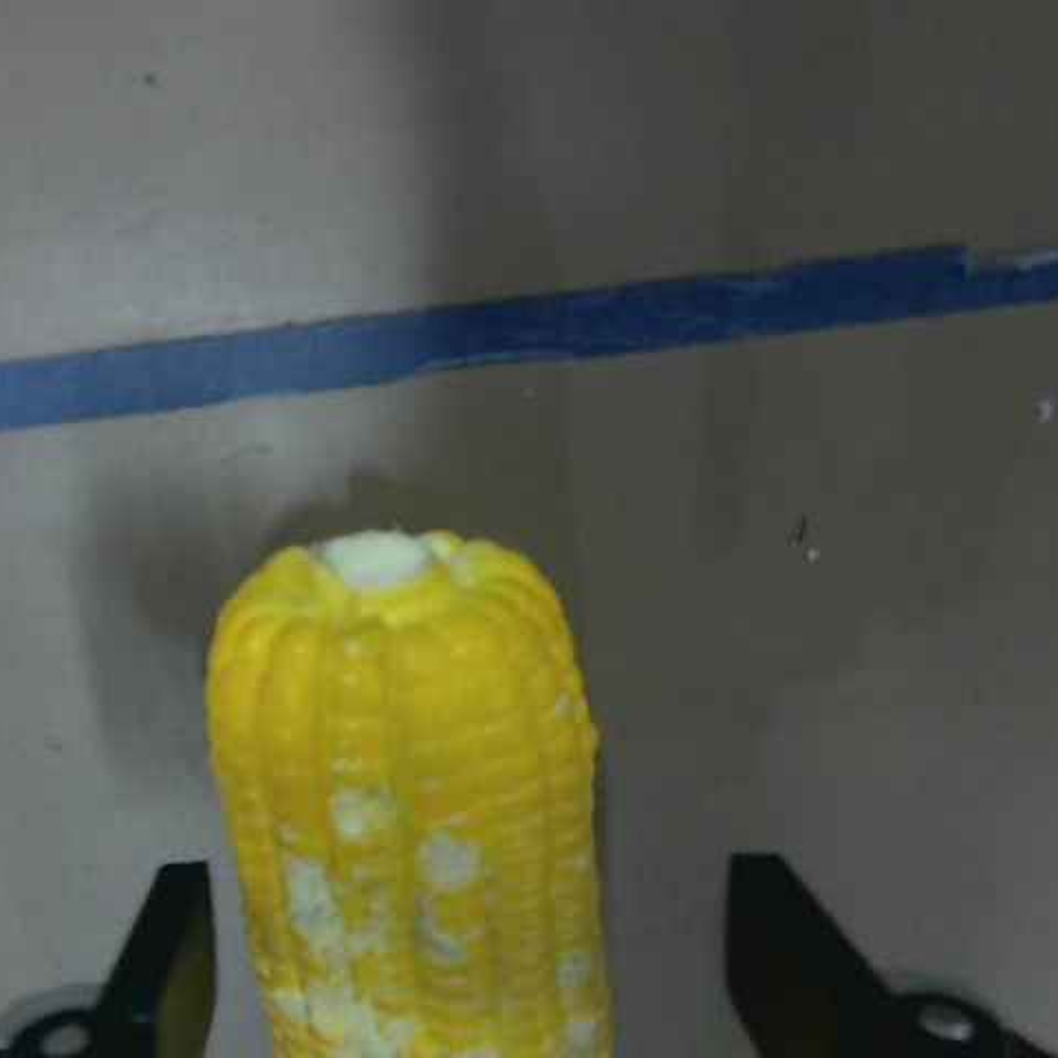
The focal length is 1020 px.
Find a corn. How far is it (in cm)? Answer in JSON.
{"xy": [402, 728], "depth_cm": 11.6}
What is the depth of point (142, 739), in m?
0.17
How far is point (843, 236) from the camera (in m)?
0.14
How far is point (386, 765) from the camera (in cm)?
11.6
